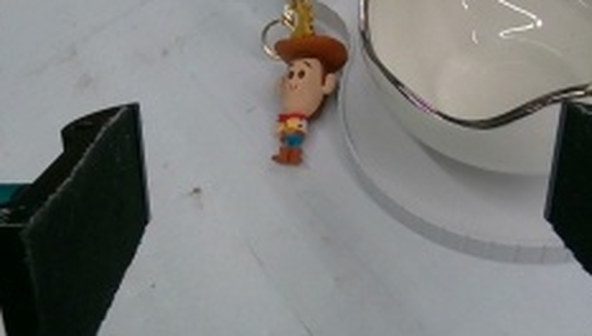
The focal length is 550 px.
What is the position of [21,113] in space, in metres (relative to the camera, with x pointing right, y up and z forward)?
(-0.177, 0.035, 0.351)

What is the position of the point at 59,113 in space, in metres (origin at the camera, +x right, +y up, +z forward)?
(-0.149, 0.035, 0.344)

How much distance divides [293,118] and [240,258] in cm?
7.6

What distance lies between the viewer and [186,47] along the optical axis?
0.35m

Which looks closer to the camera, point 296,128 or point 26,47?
point 296,128

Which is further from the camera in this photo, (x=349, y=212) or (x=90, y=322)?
(x=349, y=212)

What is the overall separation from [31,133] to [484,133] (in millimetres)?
271

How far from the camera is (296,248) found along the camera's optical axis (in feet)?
0.85

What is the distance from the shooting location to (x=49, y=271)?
0.07 metres

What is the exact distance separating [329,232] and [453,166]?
2.53 inches

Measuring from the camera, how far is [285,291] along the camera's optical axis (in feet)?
0.82

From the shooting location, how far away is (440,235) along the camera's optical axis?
0.801ft

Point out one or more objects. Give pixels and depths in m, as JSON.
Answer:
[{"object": "bowl", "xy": [527, 1], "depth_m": 0.257}]

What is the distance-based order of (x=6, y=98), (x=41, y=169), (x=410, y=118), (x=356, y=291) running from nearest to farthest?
(x=410, y=118)
(x=356, y=291)
(x=41, y=169)
(x=6, y=98)

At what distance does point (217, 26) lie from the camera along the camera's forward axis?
1.183ft

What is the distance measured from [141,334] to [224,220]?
0.209ft

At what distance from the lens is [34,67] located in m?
0.37

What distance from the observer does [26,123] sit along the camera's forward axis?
34.4 centimetres
